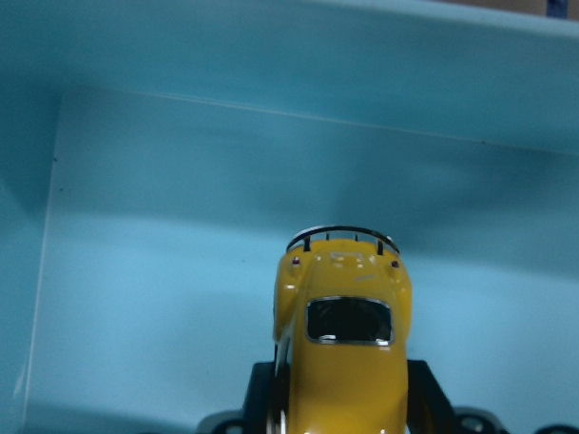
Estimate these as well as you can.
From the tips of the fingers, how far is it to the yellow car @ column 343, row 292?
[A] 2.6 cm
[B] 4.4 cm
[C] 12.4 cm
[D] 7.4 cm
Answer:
[B]
